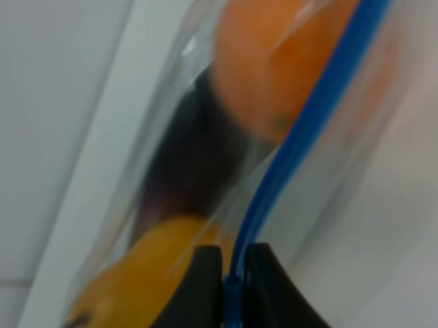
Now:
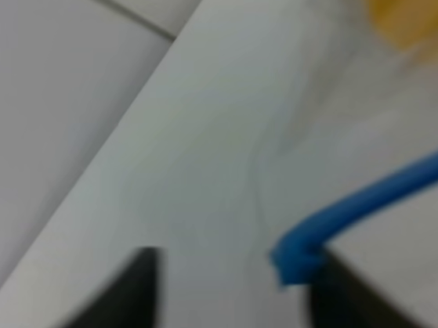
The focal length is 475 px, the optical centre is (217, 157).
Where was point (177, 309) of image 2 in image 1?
out of view
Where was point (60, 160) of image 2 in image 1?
out of view
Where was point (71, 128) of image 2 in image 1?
out of view
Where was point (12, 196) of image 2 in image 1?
out of view
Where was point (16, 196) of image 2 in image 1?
out of view
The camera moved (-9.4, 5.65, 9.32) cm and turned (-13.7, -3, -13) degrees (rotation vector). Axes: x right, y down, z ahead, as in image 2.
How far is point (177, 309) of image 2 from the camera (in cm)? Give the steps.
In image 1: out of view, so can't triangulate
Depth by eye ≈ 22.5 cm
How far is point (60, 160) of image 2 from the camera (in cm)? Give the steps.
In image 1: out of view, so can't triangulate
Depth by eye ≈ 36.9 cm
